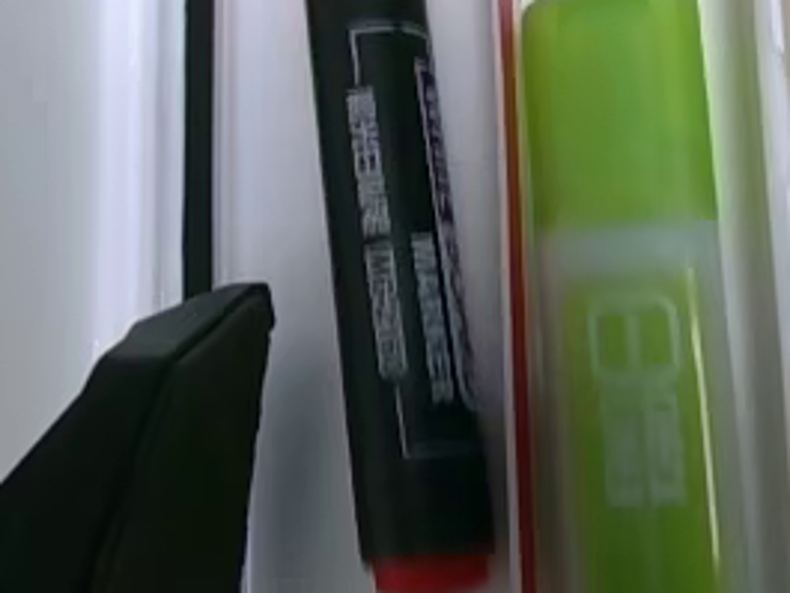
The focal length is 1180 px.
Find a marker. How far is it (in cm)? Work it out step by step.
Location: (421, 478)
Edge pixels: (325, 186), (449, 173)
Span in the image = sqrt((449 - 325)^2 + (186 - 173)^2) = 125 px
Real span: about 1.7 cm
Depth = focal length * real span / span in the image = 1180 * 1.7 / 125 = 16.0 cm
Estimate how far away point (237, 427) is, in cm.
11.3
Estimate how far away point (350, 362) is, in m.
0.16
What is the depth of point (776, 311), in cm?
16.2
